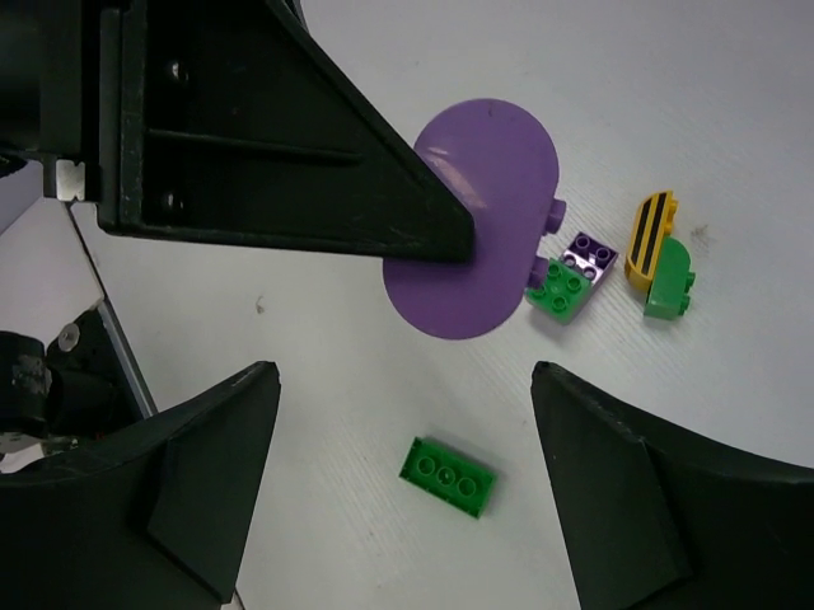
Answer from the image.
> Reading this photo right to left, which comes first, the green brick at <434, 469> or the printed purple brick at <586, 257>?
the printed purple brick
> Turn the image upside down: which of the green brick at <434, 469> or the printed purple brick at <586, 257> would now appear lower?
the printed purple brick
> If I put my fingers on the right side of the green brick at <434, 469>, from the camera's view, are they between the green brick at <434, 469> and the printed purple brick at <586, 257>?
yes
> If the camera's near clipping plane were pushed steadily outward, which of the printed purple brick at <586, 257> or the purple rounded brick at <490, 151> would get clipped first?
the purple rounded brick
